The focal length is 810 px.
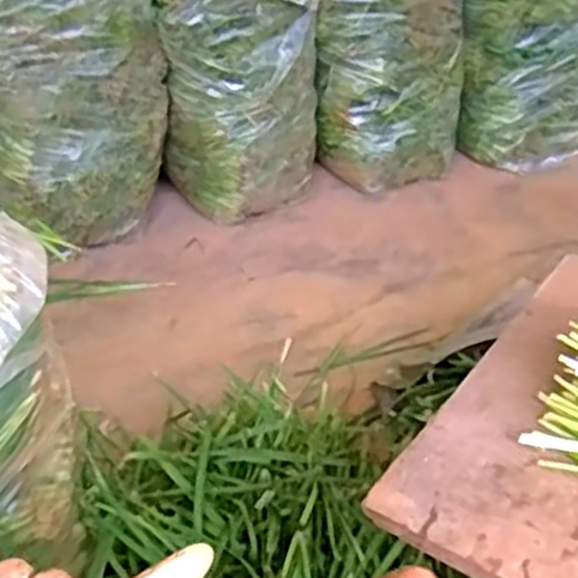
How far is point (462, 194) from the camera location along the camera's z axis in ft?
5.533

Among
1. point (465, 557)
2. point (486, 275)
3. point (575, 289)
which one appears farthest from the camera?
point (486, 275)

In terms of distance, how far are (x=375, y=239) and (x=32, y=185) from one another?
2.087 feet

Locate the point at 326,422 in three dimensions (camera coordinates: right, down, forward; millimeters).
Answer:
(45, 161, 993)

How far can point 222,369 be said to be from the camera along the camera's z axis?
1.238m

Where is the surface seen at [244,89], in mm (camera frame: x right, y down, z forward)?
(-80, -358, 1427)

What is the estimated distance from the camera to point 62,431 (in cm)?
75.0

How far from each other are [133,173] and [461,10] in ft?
2.387

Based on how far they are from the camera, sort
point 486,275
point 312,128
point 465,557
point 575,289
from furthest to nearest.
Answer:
1. point 312,128
2. point 486,275
3. point 575,289
4. point 465,557

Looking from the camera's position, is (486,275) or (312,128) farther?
(312,128)

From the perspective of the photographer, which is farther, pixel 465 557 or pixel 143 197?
pixel 143 197

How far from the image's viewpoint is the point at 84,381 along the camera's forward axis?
1162 millimetres

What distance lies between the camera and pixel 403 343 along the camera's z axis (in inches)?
50.77

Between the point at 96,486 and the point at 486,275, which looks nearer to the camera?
the point at 96,486

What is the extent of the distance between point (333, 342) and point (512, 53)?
75.7 centimetres

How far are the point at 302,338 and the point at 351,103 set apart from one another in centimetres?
55.5

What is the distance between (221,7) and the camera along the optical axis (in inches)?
53.02

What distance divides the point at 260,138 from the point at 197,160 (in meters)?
0.139

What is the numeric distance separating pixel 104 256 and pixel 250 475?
76.9 cm

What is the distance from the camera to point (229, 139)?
1.464 metres

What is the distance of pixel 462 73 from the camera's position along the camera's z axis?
165.9cm

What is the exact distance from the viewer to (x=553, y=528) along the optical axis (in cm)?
54.5

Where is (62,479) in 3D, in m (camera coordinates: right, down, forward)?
(-0.209, 0.175, 0.746)
